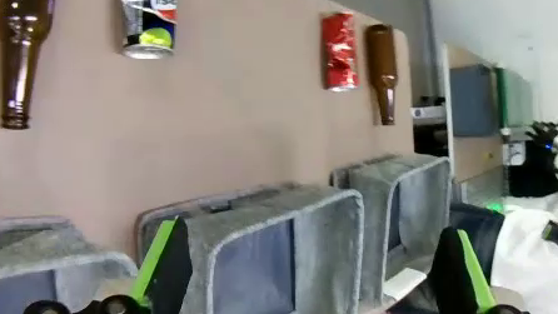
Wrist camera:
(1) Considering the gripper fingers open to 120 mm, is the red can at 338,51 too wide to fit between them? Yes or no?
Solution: no
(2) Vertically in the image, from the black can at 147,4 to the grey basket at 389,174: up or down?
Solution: down
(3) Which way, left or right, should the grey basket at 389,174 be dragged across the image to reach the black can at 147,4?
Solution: left
